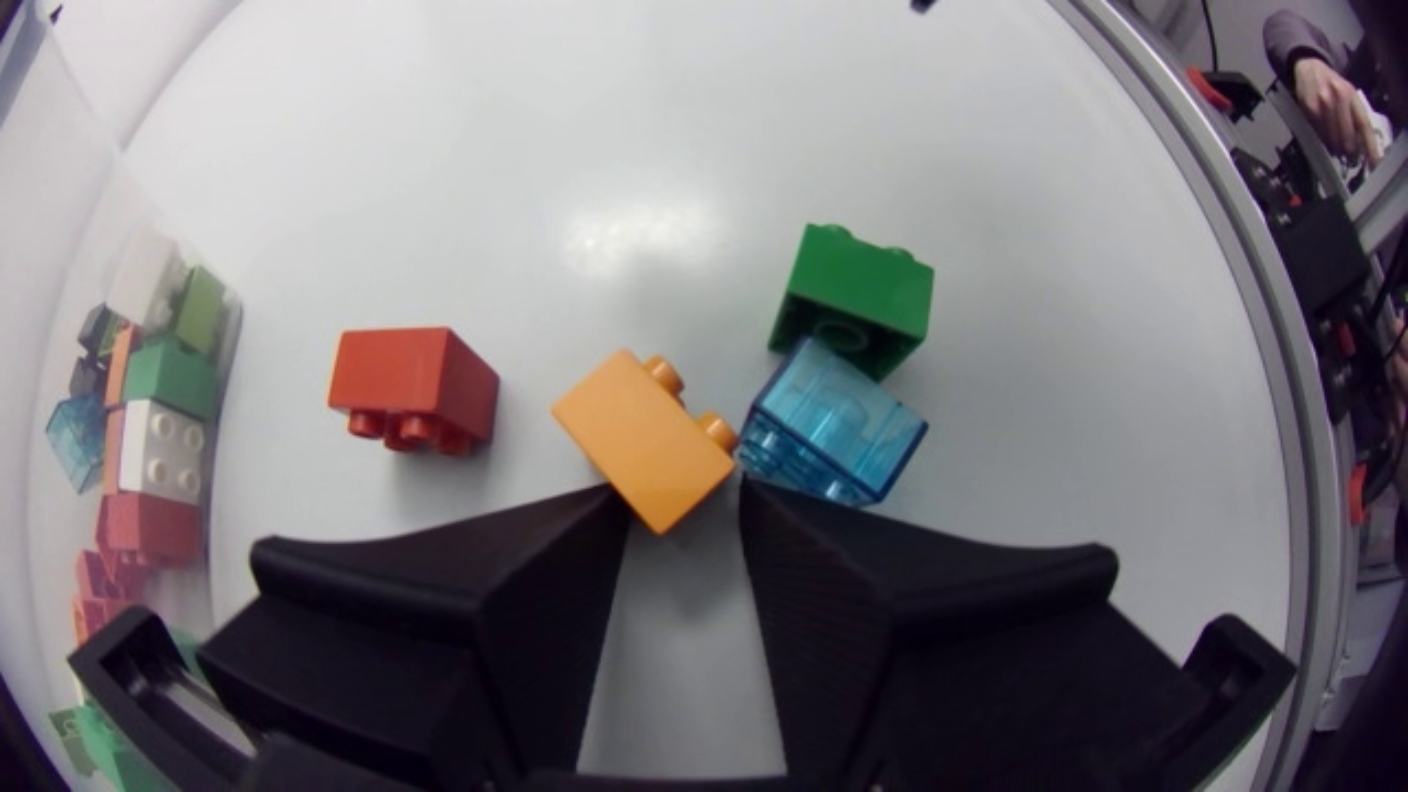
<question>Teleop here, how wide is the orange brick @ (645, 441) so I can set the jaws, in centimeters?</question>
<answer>2.0 centimeters</answer>
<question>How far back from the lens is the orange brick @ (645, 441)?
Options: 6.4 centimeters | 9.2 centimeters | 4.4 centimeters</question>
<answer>9.2 centimeters</answer>
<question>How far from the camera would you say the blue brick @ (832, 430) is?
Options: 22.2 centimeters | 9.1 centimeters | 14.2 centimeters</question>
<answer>9.1 centimeters</answer>
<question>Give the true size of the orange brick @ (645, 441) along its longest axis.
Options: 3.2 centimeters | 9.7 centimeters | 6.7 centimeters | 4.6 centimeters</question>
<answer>3.2 centimeters</answer>
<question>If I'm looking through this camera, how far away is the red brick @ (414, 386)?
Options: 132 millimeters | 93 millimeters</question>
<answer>93 millimeters</answer>
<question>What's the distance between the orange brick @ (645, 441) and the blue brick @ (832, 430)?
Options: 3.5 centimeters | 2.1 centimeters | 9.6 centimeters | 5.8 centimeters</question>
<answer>3.5 centimeters</answer>
